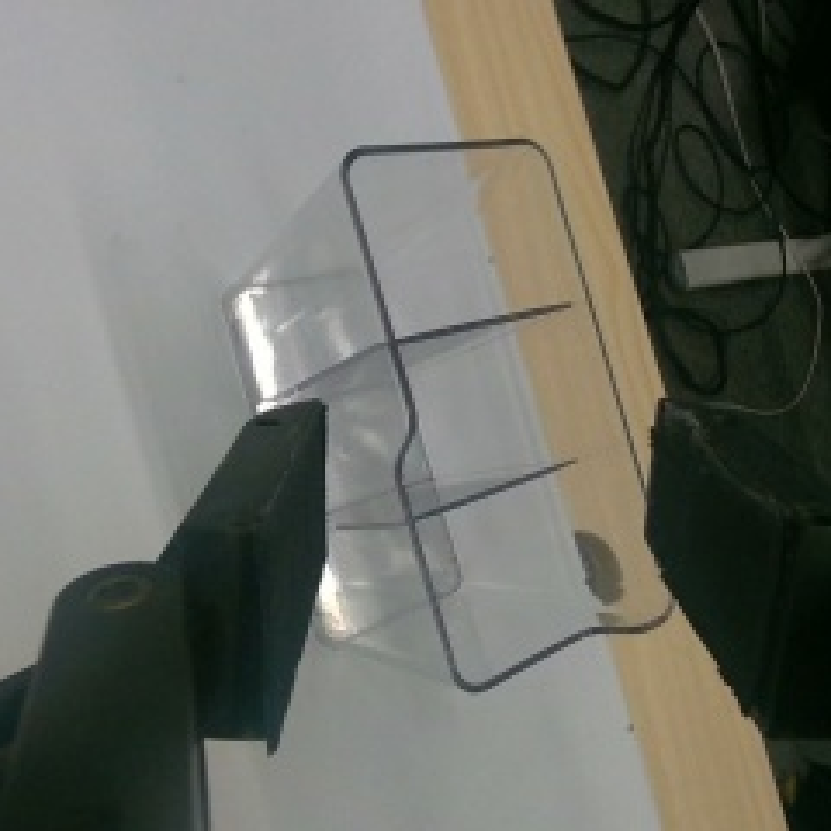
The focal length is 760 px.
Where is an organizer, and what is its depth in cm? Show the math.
Location: (347, 323)
Opposite edges: (364, 151), (515, 673)
Span in the image = sqrt((515 - 364)^2 + (673 - 151)^2) = 543 px
Actual span: about 13.0 cm
Distance from the camera = focal length * actual span / span in the image = 760 * 13.0 / 543 = 18.2 cm
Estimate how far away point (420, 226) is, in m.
0.226
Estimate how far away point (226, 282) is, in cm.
25.4
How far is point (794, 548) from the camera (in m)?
0.073
